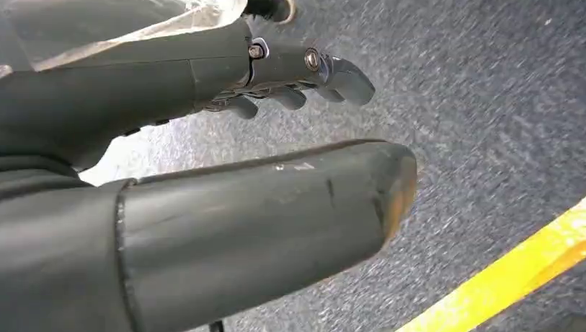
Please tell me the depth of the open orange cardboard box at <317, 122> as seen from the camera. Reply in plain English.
I'd need a view that shows the open orange cardboard box, and this one doesn't.
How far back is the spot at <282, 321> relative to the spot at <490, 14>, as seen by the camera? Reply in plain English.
The spot at <282, 321> is farther by 13.6 cm.
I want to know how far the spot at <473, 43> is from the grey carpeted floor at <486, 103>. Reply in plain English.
Approximately 13.6 cm.
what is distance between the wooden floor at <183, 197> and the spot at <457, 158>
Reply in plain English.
I don't see the wooden floor anywhere in the frame.
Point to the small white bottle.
I can't tell, because I don't see any small white bottle.
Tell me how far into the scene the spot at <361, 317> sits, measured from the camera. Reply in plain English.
Roughly 61.7 cm.
